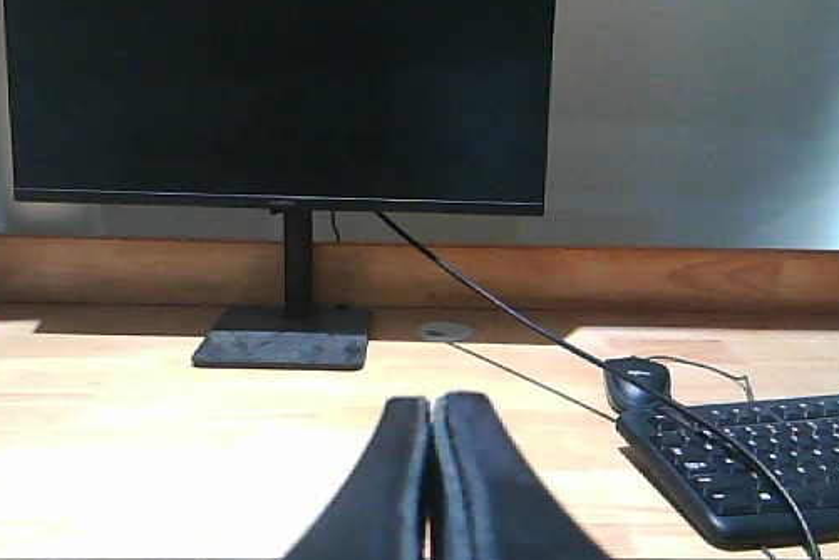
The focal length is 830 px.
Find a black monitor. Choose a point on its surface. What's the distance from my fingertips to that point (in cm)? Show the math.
Where the fingertips would meet: at (438, 455), depth ≈ 12.0 cm
Black monitor: at (277, 41), depth ≈ 81.2 cm
Ahead = object depth - fingertip depth = 81.2 - 12.0 = 69.2 cm
Right of the fingertips ≈ -15.7 cm
Down from the fingertips ≈ -23.2 cm
Total distance = √(ahead² + right² + down²) = √(69.2² + (-15.7)² + (-23.2)²) = 74.7 cm
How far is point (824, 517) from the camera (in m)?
0.572
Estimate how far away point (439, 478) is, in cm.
10.3
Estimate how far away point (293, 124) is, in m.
0.828
